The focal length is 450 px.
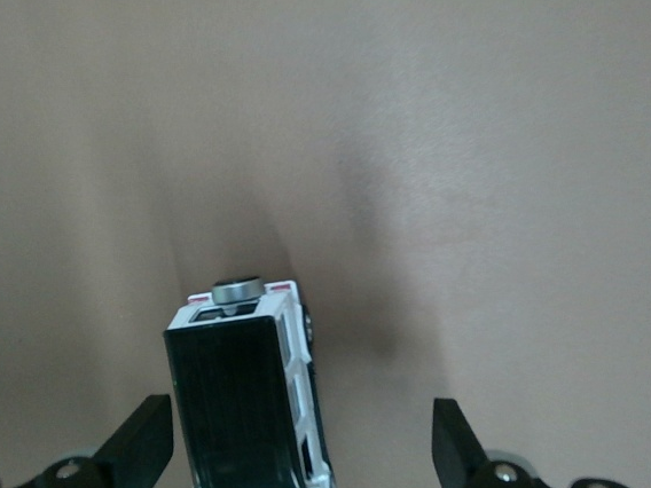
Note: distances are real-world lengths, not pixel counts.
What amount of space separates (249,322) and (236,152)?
8.9 cm

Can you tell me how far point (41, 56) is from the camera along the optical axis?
0.207 m

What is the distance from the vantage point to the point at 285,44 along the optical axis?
19.9cm

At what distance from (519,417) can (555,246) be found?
0.269ft

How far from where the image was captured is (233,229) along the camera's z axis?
207mm

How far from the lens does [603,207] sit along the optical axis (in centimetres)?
19.5

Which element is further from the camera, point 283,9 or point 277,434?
point 283,9

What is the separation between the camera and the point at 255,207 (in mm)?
205

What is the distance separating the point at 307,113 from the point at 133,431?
5.61 inches

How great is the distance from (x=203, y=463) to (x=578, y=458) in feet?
0.564

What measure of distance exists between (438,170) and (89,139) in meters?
0.162

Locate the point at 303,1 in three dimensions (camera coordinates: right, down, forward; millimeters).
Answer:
(-10, -108, 197)

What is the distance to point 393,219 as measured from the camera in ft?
0.661

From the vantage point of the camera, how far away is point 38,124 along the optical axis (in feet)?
0.688

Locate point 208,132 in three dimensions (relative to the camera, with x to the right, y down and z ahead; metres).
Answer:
(-0.054, -0.051, 0.204)

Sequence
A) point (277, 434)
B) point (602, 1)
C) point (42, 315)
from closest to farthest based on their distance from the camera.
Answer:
point (277, 434) < point (602, 1) < point (42, 315)

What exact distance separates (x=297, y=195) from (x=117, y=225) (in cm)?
8.7

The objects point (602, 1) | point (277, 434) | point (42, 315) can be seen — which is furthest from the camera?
point (42, 315)

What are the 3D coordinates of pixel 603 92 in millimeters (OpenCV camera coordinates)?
(122, -67, 191)

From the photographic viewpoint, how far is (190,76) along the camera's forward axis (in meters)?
0.203

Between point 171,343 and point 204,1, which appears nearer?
point 171,343

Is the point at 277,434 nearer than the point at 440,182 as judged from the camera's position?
Yes

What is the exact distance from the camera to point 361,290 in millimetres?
205
